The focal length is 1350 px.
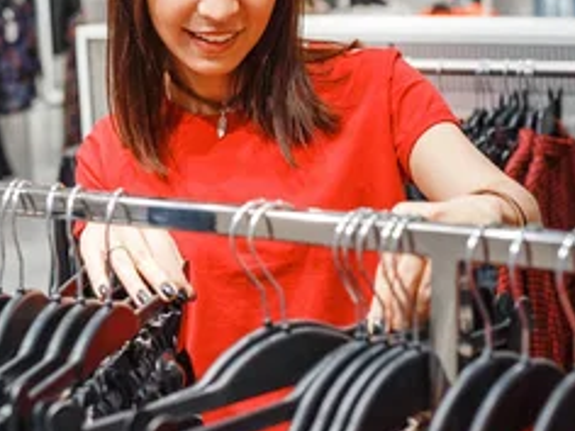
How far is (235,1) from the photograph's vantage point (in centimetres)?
145

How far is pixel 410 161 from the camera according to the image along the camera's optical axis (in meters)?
1.63

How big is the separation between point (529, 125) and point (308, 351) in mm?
1320

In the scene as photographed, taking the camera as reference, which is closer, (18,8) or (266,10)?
(266,10)

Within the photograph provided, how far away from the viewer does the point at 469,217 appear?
1.21 metres

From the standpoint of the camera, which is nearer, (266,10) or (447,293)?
(447,293)

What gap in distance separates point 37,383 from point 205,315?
52cm

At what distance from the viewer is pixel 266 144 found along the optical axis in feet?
5.31

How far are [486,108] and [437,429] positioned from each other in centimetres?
160

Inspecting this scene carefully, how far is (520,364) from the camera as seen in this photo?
103 centimetres

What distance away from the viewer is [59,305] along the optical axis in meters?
1.23

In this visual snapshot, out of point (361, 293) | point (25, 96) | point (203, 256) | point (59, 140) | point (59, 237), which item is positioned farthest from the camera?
point (59, 140)

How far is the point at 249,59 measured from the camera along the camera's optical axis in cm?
161

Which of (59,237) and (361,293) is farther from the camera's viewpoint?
(59,237)

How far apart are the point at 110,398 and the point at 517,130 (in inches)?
49.7

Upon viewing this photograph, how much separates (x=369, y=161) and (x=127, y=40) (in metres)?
0.32

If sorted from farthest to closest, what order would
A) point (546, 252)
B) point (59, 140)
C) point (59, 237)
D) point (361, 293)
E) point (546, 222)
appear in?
1. point (59, 140)
2. point (546, 222)
3. point (59, 237)
4. point (361, 293)
5. point (546, 252)

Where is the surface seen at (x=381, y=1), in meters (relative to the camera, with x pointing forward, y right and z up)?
(5.68, 0.40, 0.90)

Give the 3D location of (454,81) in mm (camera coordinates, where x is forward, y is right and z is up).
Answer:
(2566, 319, 256)

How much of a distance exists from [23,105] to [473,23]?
4520mm

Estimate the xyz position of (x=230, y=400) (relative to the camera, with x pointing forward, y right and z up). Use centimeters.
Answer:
(111, -5, -15)

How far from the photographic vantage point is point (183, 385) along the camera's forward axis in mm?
1335

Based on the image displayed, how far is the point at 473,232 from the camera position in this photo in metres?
1.07
